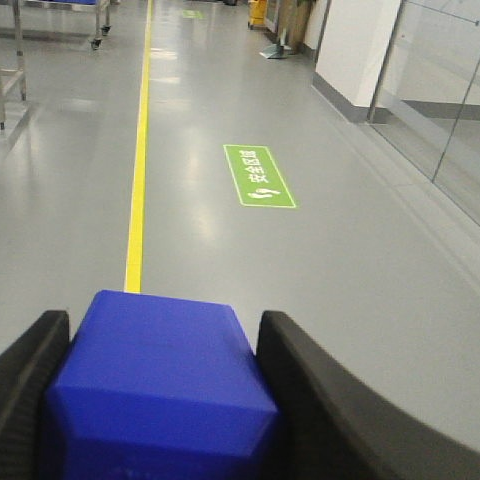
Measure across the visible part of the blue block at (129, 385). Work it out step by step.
Physical size ≈ 4.6 cm
Opposite edges: (50, 385), (264, 385)
Size in pixels = 264 − 50 = 214 px
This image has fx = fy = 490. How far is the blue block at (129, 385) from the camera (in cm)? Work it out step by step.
Depth = focal length × physical size / size in pixels = 490 × 4.6 / 214 = 10.5 cm
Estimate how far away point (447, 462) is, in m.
0.067
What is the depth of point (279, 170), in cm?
268.3
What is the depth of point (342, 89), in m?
3.633
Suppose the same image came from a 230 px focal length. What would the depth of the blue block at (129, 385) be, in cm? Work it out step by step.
Depth = focal length × physical size / size in pixels = 230 × 4.6 / 214 = 4.9 cm
